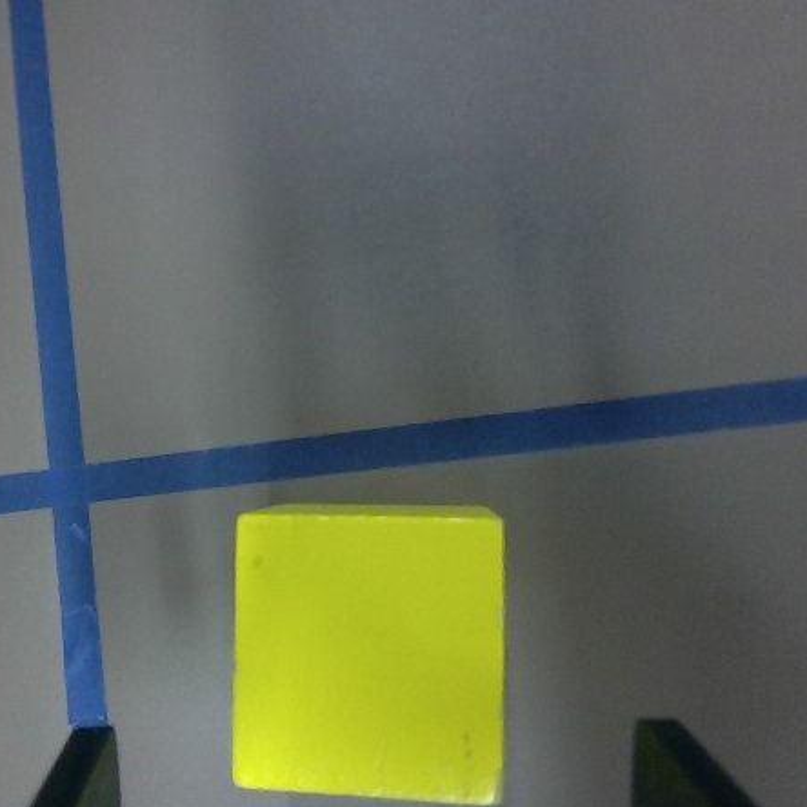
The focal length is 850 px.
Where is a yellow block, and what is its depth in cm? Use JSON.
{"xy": [369, 651], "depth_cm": 16.7}
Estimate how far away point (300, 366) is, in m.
0.225
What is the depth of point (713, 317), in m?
0.209
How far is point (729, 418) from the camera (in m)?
0.208
